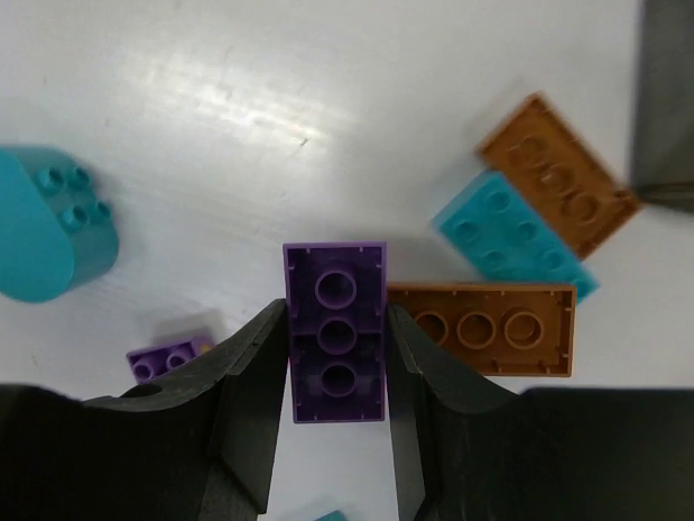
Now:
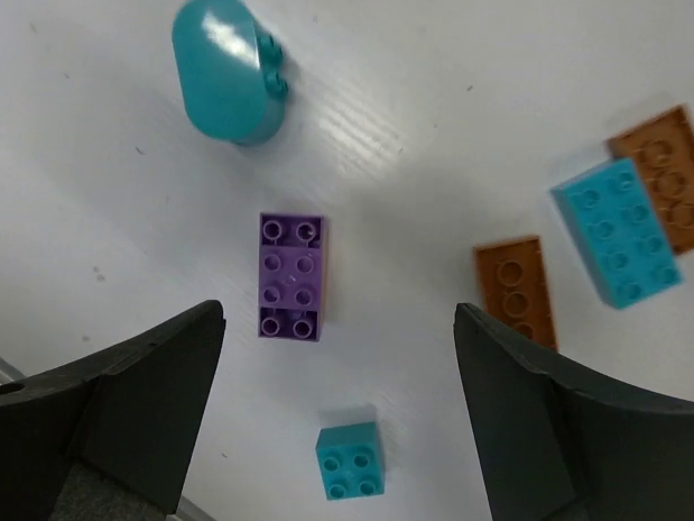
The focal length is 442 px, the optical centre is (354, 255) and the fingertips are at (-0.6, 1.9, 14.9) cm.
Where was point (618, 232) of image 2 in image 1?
[509, 259]
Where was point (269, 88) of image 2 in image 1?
[69, 229]
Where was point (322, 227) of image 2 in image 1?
[195, 347]
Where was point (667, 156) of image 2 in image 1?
[541, 153]
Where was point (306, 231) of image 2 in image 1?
[182, 358]
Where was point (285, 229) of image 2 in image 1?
[158, 366]
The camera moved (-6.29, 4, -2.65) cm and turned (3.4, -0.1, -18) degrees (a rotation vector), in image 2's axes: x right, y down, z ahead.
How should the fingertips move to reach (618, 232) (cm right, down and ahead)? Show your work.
Match in image 1: (509, 259)
Lens distortion: small
Without the rotation = (509, 259) rotated by (-3.4, 0.1, 18) degrees = (498, 333)
Shift in x = 498 - 618 = -120 px
Pixels from centre = 498 - 354 = 144 px
Depth = (focal length × move right - pixels from centre × move ahead) / shift = (442 × (-6.29) - 144 × (-2.65)) / (-120) = (-2780.18 - (-381.6)) / (-120) = -2398.58 / (-120) = 20.0 cm
Right of the camera ≈ 12.1 cm
Down from the camera ≈ -1.0 cm
Offset = (right, down, depth) - fingertips = (12.1, -1.0, 20.0) - (-0.6, 1.9, 14.9) = (12.7, -2.9, 5.1) cm
Would the fingertips close on that exact spot? no
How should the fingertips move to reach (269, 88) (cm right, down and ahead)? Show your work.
Match in image 1: (69, 229)
Lens distortion: small
Without the rotation = (69, 229) rotated by (-3.4, 0.1, 18) degrees = (90, 169)
Shift in x = 90 - 269 = -179 px
Pixels from centre = 90 - 354 = -264 px
Depth = (focal length × move right - pixels from centre × move ahead) / shift = (442 × (-6.29) - (-264) × (-2.65)) / (-179) = (-2780.18 - 699.6) / (-179) = -3479.78 / (-179) = 19.4 cm
Right of the camera = (x - centre x) × depth / focal length = (269 - 354) × 19.4 / 442 = -3.7 cm
Down from the camera = (y - centre y) × depth / focal length = (88 - 255) × 19.4 / 442 = -7.3 cm
Offset = (right, down, depth) - fingertips = (-3.7, -7.3, 19.4) - (-0.6, 1.9, 14.9) = (-3.1, -9.2, 4.5) cm
Would the fingertips close on that exact spot? no
